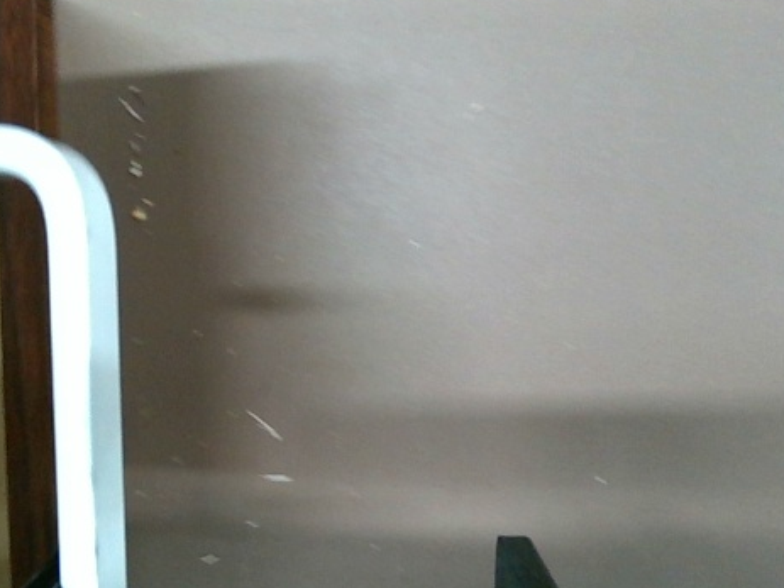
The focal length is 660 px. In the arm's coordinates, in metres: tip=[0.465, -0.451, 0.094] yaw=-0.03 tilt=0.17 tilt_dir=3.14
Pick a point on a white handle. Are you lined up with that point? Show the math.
White handle: at (73, 197)
Where the gripper would land: (364, 439)
Offset right in the image: about -0.032 m
Offset up in the image: about 0.087 m
Image right, in the arm's axes = (cos(yaw), sin(yaw)) = (cos(-0.03), sin(-0.03)) = (1.000, -0.030)
Image up, in the arm's axes = (-sin(yaw), cos(yaw)) = (0.030, 1.000)
Move = offset right * image right + offset up * image up = -0.032 * (1.000, -0.030) + 0.087 * (0.030, 1.000) = (-0.029, 0.088) m
Target = tip + move = (0.465, -0.451) + (-0.029, 0.088) = (0.436, -0.363) m
Length of the move = sqrt((-0.029)^2 + 0.088^2) = 0.093 m
Lined up (within 0.02 m)? 0.093 >= 0.02, so no
